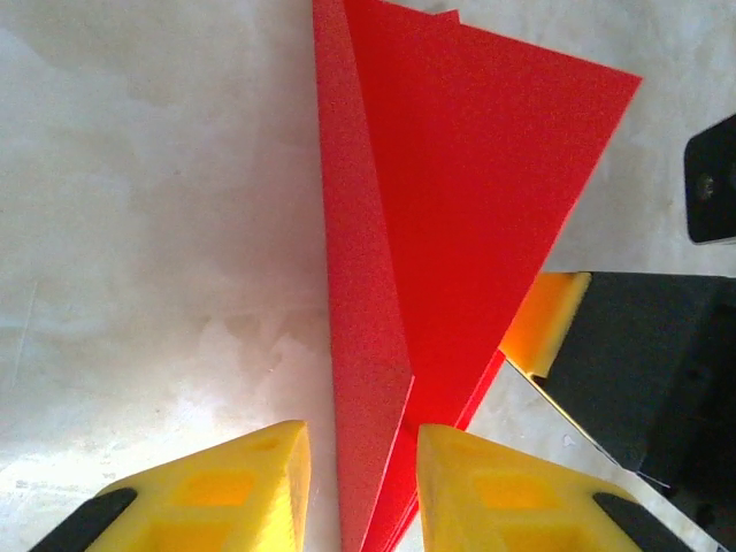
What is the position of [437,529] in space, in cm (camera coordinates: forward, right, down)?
(7.2, 1.2, 4.0)

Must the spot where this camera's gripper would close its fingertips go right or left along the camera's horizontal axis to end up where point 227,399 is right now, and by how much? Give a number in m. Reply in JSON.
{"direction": "left", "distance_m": 0.037}

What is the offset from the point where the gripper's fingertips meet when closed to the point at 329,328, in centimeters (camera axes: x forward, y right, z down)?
(4.6, -1.0, -1.9)

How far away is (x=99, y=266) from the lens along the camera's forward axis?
100 millimetres

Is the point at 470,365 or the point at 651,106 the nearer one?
the point at 470,365

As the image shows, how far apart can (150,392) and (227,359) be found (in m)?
0.020

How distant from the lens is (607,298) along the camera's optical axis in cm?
12.5

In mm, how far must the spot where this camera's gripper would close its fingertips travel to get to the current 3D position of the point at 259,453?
26

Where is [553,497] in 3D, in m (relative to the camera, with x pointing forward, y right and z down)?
(0.064, 0.028, 0.031)

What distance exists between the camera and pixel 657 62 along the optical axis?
232mm

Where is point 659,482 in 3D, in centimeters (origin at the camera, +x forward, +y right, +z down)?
(12.5, 8.3, 5.6)

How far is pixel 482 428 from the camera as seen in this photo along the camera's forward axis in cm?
19.8

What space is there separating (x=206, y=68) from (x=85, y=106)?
2.8 centimetres

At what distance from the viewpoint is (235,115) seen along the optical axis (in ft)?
0.366

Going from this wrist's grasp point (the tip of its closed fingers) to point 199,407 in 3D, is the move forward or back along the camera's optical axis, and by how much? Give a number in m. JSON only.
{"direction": "forward", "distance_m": 0.026}

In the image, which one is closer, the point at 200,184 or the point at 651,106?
the point at 200,184

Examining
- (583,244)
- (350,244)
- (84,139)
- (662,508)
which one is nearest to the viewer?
(84,139)

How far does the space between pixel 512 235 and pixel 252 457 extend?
7.2cm

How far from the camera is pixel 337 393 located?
0.141 meters

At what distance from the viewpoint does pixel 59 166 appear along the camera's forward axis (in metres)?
0.092

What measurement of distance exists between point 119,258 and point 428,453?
7.9 centimetres

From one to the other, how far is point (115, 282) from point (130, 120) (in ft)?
0.119

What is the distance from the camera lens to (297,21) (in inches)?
4.58

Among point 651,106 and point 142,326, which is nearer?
point 142,326

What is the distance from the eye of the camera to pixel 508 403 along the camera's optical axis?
0.679 feet

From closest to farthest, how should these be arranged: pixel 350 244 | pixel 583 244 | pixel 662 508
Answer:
pixel 350 244 → pixel 583 244 → pixel 662 508
